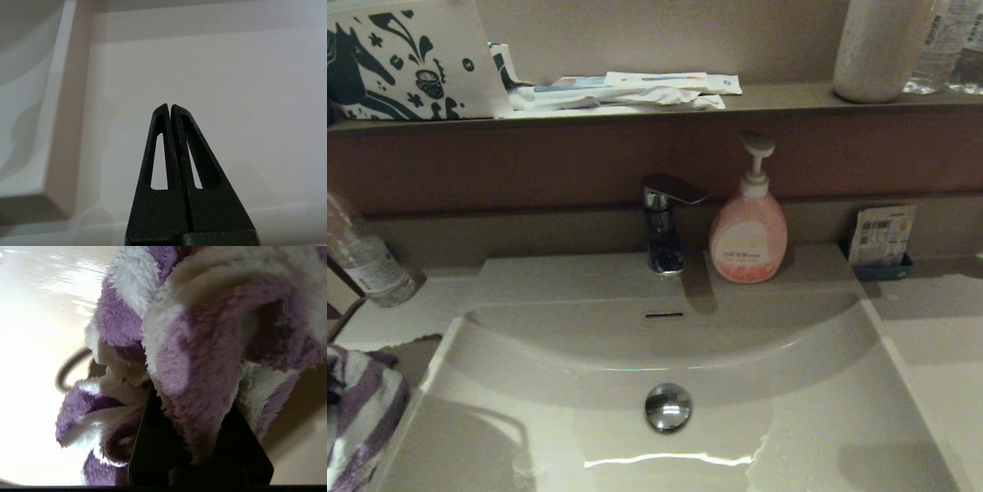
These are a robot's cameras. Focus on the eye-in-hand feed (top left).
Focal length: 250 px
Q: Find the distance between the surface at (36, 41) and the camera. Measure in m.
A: 0.380 m.
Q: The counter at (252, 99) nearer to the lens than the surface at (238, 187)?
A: No.
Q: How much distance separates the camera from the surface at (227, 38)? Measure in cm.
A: 34.5 cm.
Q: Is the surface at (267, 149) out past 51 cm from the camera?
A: No.
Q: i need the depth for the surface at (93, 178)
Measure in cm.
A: 23.4 cm.
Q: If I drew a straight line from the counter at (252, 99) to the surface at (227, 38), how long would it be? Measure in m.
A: 0.108 m.
